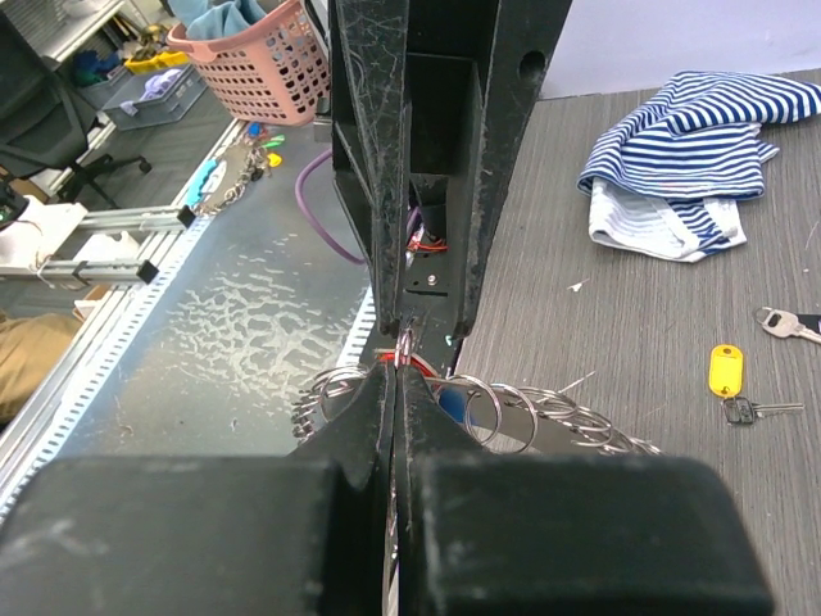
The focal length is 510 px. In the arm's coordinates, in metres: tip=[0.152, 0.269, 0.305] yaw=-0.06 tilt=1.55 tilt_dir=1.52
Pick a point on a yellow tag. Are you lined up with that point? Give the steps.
Yellow tag: at (725, 358)
Where the gripper would land if it went straight down: (514, 576)
Error right in the picture ≈ 0.193 m
Error up in the picture ≈ 0.148 m
Picture right, in the arm's axes = (cos(yaw), sin(yaw)) = (cos(-0.06), sin(-0.06)) = (0.998, -0.060)
Picture up, in the arm's axes = (-sin(yaw), cos(yaw)) = (0.060, 0.998)
Move = error right × picture right + error up × picture up = 0.193 × (0.998, -0.060) + 0.148 × (0.060, 0.998) = (0.201, 0.136) m
Goal = tip + move = (0.152, 0.269) + (0.201, 0.136) = (0.353, 0.405) m
Length of the move = √(0.201² + 0.136²) = 0.243 m
Lined up (within 0.02 m)? 0.243 ≥ 0.02, so no
